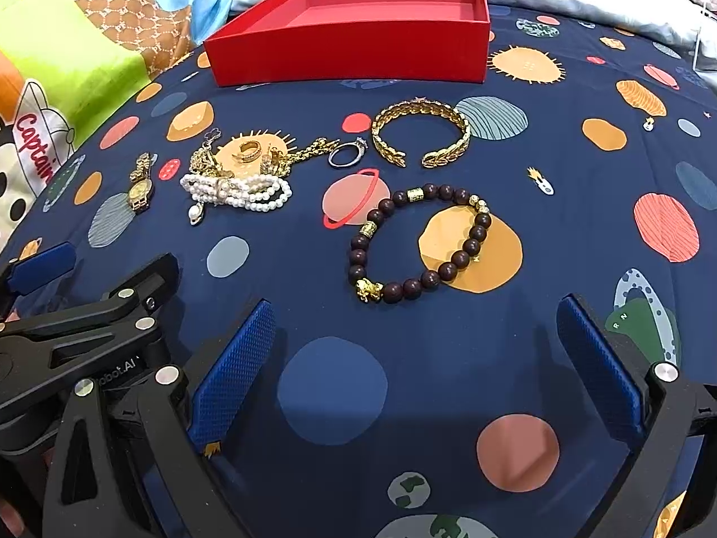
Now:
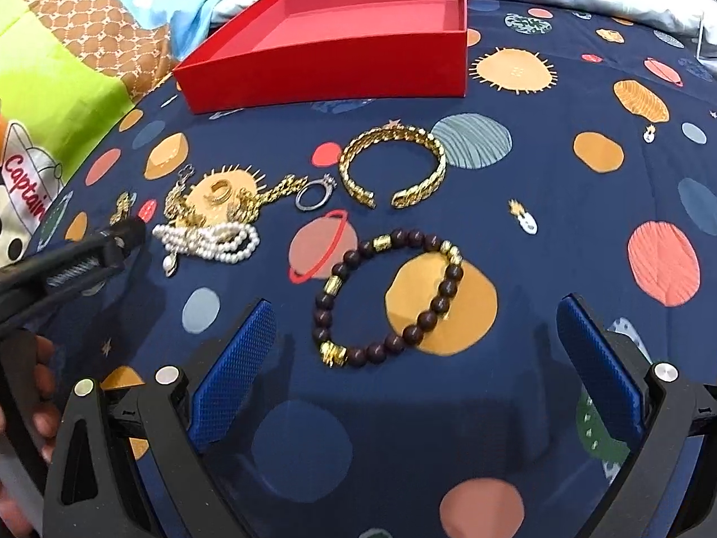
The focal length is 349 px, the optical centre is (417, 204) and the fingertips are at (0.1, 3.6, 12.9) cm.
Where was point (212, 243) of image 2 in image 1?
[243, 192]
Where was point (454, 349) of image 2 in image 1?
[485, 288]
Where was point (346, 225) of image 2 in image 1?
[379, 180]
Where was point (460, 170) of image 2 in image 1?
[482, 141]
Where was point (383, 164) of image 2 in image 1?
[411, 132]
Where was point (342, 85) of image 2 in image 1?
[367, 66]
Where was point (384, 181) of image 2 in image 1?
[414, 145]
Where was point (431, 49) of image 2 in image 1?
[454, 37]
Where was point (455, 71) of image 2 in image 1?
[475, 59]
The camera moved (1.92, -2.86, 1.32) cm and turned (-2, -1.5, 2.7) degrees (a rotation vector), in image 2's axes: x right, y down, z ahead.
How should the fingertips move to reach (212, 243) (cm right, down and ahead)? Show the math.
In image 1: (243, 192)
Lens distortion: too large to triangulate
Depth ≈ 16.0 cm
Right of the camera ≈ -10.8 cm
Down from the camera ≈ 2.1 cm
Offset = (right, down, depth) - fingertips = (-10.8, 2.1, 16.0) - (0.1, 3.6, 12.9) = (-10.9, -1.5, 3.1) cm
Between the fingers? no
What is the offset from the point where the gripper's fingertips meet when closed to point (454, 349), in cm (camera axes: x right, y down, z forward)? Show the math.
In image 1: (485, 288)
Lens distortion: too large to triangulate
Depth ≈ 12.8 cm
Right of the camera ≈ 1.4 cm
Down from the camera ≈ 5.7 cm
Offset = (right, down, depth) - fingertips = (1.4, 5.7, 12.8) - (0.1, 3.6, 12.9) = (1.3, 2.1, -0.1) cm
Between the fingers? no
